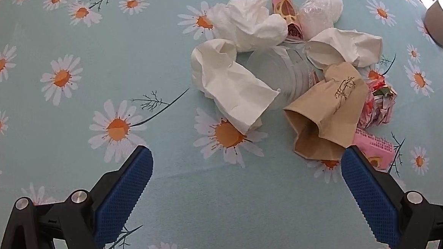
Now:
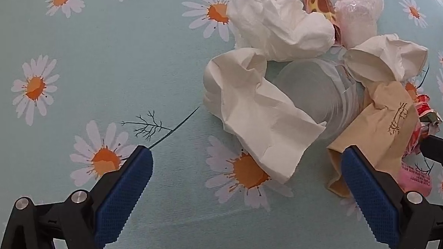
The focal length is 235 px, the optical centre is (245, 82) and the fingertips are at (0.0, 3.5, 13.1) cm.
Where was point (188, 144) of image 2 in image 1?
[181, 114]
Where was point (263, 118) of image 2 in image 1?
[233, 88]
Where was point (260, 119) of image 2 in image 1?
[231, 88]
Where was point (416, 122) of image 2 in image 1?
[366, 93]
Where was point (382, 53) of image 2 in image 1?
[331, 40]
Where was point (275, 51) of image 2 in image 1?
[243, 43]
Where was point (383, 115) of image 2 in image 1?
[330, 85]
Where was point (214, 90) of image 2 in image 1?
[197, 68]
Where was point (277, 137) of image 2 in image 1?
[243, 100]
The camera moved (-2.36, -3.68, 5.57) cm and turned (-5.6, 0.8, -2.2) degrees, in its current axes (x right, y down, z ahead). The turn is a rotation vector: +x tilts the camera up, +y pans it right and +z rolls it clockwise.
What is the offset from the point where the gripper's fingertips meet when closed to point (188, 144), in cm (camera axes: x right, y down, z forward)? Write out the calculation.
Match in image 1: (181, 114)
Lens distortion: small
Without the rotation = (181, 114) rotated by (5.6, -0.8, 2.2) degrees = (177, 88)
Shift in y = 88 - 144 = -56 px
Pixels from centre = 88 - 82 = 6 px
Depth = (focal length × move down - pixels from centre × move ahead) / shift = (235 × (-3.68) - 6 × 5.57) / (-56) = (-864.8 - 33.42) / (-56) = -898.22 / (-56) = 16.0 cm
Right of the camera ≈ -4.1 cm
Down from the camera ≈ 4.5 cm
From the fingertips = (right, down, depth) - fingertips = (-4.1, 4.5, 16.0) - (0.0, 3.5, 13.1) = (-4.1, 1.0, 2.9) cm
Between the fingers? no
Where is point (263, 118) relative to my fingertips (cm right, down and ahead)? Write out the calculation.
Match in image 1: (233, 88)
Lens distortion: small
Without the rotation = (233, 88) rotated by (5.6, -0.8, 2.2) degrees = (230, 64)
Shift in y = 64 - 118 = -54 px
Pixels from centre = 64 - 82 = -18 px
Depth = (focal length × move down - pixels from centre × move ahead) / shift = (235 × (-3.68) - (-18) × 5.57) / (-54) = (-864.8 - (-100.26)) / (-54) = -764.54 / (-54) = 14.2 cm
Right of the camera = (x - centre x) × depth / focal length = (263 - 245) × 14.2 / 235 = 1.1 cm
Down from the camera = (y - centre y) × depth / focal length = (118 - 82) × 14.2 / 235 = 2.2 cm
From the fingertips = (right, down, depth) - fingertips = (1.1, 2.2, 14.2) - (0.0, 3.5, 13.1) = (1.1, -1.3, 1.1) cm
Between the fingers? maybe
